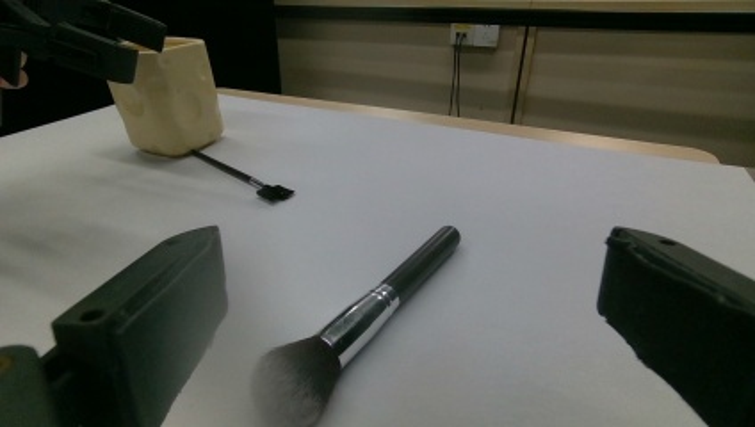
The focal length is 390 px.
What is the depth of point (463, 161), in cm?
39.2
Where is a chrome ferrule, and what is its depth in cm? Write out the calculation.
Pixel: (353, 328)
Edge pixels: (349, 308), (374, 334)
Size in the image = √((374 - 349)² + (334 - 308)²) = 36 px
True size ≈ 1.8 cm
Depth = focal length × true size / size in the image = 390 × 1.8 / 36 = 19.5 cm
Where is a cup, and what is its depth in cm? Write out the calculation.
Pixel: (166, 104)
Edge pixels: (118, 109), (215, 87)
Size in the image = √((215 - 118)² + (109 - 87)²) = 99 px
True size ≈ 9.9 cm
Depth = focal length × true size / size in the image = 390 × 9.9 / 99 = 39.0 cm
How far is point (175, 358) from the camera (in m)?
0.07
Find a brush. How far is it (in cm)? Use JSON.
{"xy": [298, 370], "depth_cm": 16.4}
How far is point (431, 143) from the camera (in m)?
0.43
